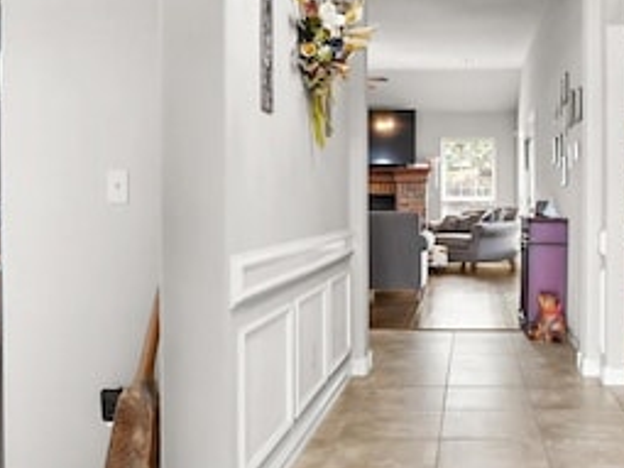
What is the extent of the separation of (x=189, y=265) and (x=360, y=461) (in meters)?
1.21

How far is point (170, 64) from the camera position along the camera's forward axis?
2355 mm

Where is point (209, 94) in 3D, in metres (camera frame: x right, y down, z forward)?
(-0.28, -0.40, 2.34)

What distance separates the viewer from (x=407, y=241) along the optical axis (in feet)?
26.1

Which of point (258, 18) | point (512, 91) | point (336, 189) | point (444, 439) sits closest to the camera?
point (258, 18)

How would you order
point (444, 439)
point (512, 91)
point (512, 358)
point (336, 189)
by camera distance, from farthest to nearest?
point (512, 91)
point (512, 358)
point (336, 189)
point (444, 439)

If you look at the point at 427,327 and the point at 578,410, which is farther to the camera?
the point at 427,327

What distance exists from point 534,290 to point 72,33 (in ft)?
13.2

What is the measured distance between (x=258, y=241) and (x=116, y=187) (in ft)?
1.62

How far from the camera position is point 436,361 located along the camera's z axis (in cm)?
494

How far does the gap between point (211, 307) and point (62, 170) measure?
31.8 inches

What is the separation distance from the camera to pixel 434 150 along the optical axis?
13.8 meters

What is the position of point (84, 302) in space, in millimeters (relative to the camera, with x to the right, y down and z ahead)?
(-739, 231, 2810)

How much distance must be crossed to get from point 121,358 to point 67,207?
1.77ft

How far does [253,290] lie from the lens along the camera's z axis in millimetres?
2613

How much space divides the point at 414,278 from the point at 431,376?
139 inches

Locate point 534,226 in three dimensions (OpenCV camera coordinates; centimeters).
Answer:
(169, -5, 566)

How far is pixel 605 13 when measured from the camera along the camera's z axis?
4.16 metres

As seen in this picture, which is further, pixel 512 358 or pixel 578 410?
pixel 512 358

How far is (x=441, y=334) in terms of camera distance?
5959 millimetres

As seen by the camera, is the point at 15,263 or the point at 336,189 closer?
the point at 15,263

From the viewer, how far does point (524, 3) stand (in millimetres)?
6952

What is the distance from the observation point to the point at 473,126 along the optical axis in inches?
538
